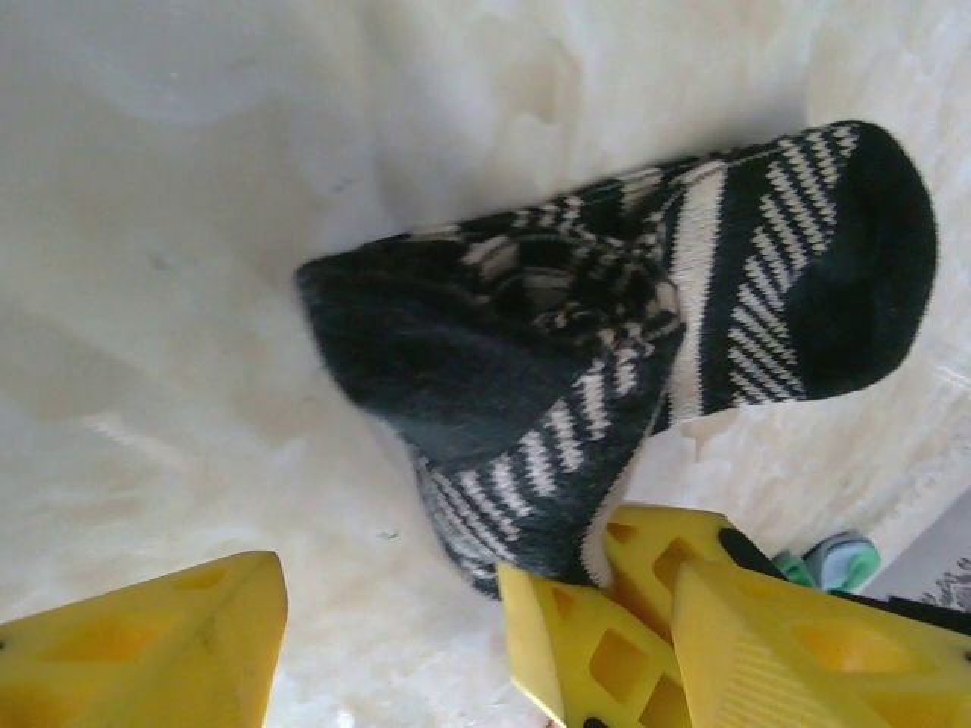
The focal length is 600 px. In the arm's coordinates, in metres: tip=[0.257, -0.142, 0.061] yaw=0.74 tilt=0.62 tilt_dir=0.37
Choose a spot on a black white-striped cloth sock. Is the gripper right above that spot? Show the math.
Black white-striped cloth sock: pixel (518, 395)
Spot straight below the gripper: (353, 411)
Gap right in the picture ≈ 0.012 m
Gap up in the picture ≈ 0.028 m
Picture right, in the arm's axes = (cos(yaw), sin(yaw)) = (cos(0.74), sin(0.74)) = (0.738, 0.674)
Picture up, in the arm's axes = (-sin(yaw), cos(yaw)) = (-0.674, 0.738)
Move = gap right * picture right + gap up * picture up = 0.012 * (0.738, 0.674) + 0.028 * (-0.674, 0.738) = (-0.010, 0.029) m
New position = tip + move = (0.257, -0.142) + (-0.010, 0.029) = (0.247, -0.113) m
Length of the move = sqrt((-0.010)^2 + 0.029^2) = 0.031 m
Lined up (within 0.02 m)? 0.031 >= 0.02, so no
